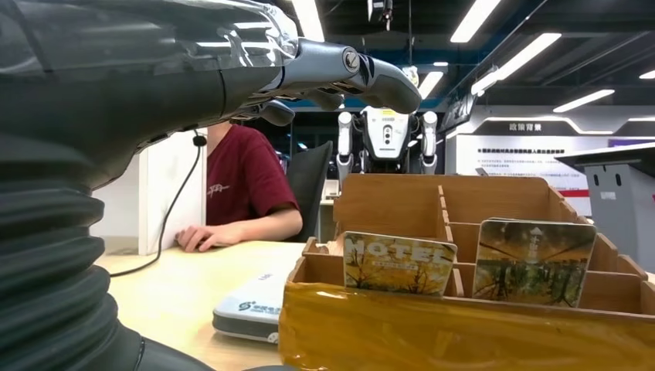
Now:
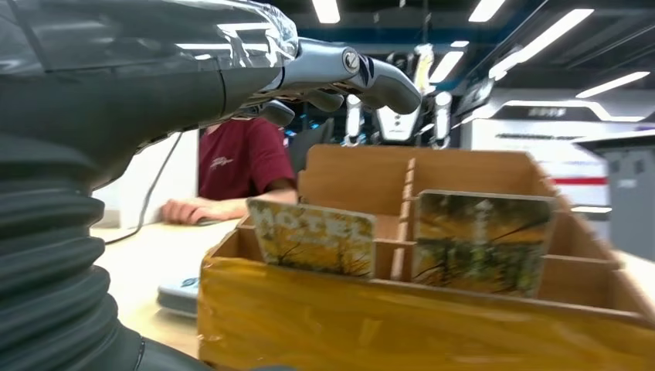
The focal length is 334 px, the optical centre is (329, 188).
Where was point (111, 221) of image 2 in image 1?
[129, 247]
